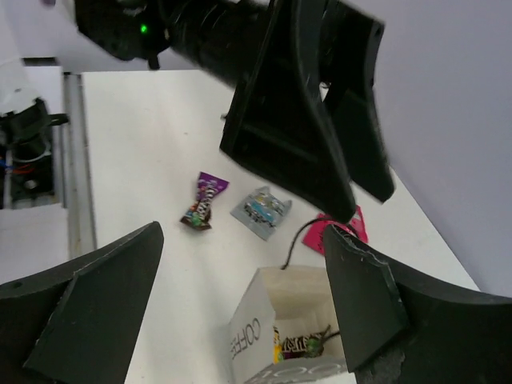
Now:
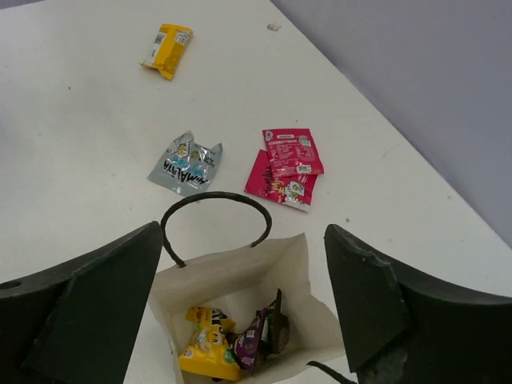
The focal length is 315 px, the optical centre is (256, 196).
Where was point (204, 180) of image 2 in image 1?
[272, 225]
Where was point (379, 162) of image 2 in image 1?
[414, 247]
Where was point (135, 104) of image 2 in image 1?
hidden
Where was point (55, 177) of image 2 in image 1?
[164, 194]
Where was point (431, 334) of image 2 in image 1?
on the gripper
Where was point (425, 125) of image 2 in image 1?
[457, 225]
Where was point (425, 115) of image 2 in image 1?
[458, 217]
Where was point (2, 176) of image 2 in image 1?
[128, 184]
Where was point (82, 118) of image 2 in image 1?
[191, 156]
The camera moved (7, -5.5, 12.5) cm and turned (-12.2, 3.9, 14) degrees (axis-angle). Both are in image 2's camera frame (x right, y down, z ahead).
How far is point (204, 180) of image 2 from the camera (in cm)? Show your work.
Match in image 1: (272, 225)
Lens distortion: small
With the camera's turn undone = (272, 225) rotated by (12.2, -3.9, -14) degrees = (249, 156)
Parallax in x = 249 - 204 = 45 px
Pixels from centre = 249 - 256 = -7 px
Depth = (focal length * move right - pixels from centre * move ahead) / parallax = (315 * 7 - (-7) * 12.5) / 45 = (2205 - (-87.5)) / 45 = 2292.5 / 45 = 50.9 cm
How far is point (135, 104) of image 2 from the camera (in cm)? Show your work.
Match in image 1: hidden, so can't triangulate
Depth by eye ≈ 55.2 cm
